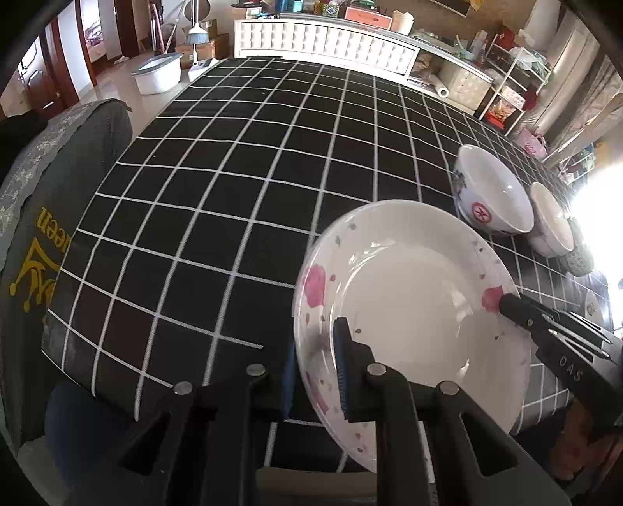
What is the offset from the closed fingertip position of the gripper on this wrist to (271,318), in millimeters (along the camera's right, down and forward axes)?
(-28, 4, 22)

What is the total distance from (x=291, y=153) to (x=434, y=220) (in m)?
0.147

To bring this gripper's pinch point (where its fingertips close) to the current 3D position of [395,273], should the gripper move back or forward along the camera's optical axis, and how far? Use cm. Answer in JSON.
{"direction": "forward", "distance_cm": 2.2}

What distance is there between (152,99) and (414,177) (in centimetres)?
151.2

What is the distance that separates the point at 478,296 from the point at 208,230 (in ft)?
0.728

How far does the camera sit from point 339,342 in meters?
0.095

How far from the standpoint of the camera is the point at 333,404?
9.4 centimetres

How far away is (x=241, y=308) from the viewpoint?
0.153 meters

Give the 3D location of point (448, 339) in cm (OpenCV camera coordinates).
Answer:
(9.8, 5.7, 14.8)

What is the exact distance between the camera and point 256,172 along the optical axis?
202 mm

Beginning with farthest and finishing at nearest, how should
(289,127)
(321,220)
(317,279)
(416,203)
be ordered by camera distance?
1. (289,127)
2. (321,220)
3. (416,203)
4. (317,279)

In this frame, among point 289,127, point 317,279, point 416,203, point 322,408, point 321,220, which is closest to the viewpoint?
point 322,408

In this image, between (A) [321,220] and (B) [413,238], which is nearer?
(B) [413,238]

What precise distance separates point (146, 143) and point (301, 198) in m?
0.206

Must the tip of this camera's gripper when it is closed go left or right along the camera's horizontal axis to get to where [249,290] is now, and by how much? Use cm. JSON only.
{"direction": "left", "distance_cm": 4.5}

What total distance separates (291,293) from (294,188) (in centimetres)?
9.3

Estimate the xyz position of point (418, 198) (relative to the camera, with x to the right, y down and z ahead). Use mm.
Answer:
(104, -63, 218)

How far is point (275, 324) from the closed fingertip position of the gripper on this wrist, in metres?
0.034

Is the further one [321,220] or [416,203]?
[321,220]

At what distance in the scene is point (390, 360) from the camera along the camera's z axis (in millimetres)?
135

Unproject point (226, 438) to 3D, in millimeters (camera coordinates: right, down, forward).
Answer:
(-23, 46, 46)

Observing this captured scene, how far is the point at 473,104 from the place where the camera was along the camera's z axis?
1.115 meters

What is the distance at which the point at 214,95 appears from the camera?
10.06 inches

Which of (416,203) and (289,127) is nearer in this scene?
(416,203)

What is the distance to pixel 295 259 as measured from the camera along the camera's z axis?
0.173 meters

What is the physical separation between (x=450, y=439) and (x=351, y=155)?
0.243 m

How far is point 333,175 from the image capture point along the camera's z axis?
0.697ft
